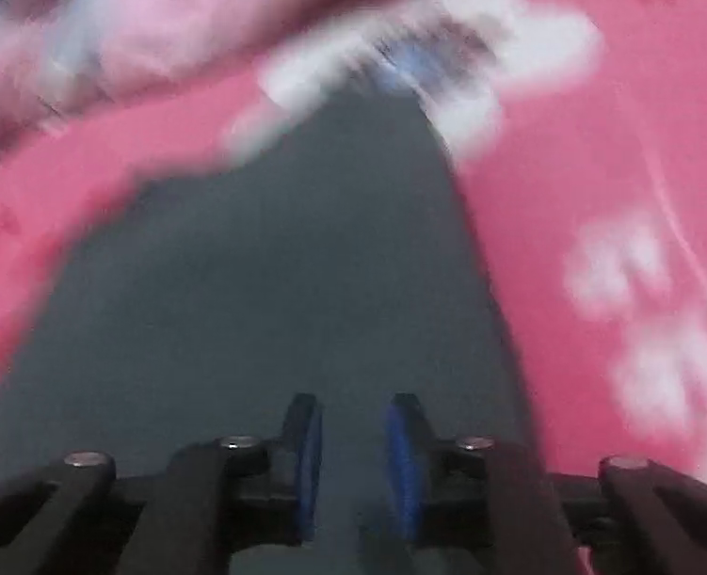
Query: Estimate the distance from the camera to the spot at [338, 46].
1. 2.5 inches
2. 19.6 inches
3. 9.8 inches
4. 4.9 inches
Result: 2.
Query: Is the garment @ [280, 278] in front of the spot at [628, 85], as seen from the camera?
1. No
2. Yes
Result: 2.
Query: In terms of depth, which comes first from the camera: the spot at [691, 439] or the spot at [585, 368]?
1. the spot at [691, 439]
2. the spot at [585, 368]
Result: 1.
Query: Which would the camera see as farther away: the spot at [597, 535] or the spot at [211, 118]?
1. the spot at [597, 535]
2. the spot at [211, 118]
Result: 2.
Query: what depth is the spot at [225, 48] at
1. 21.6 inches
2. 32.4 inches
Result: 1.
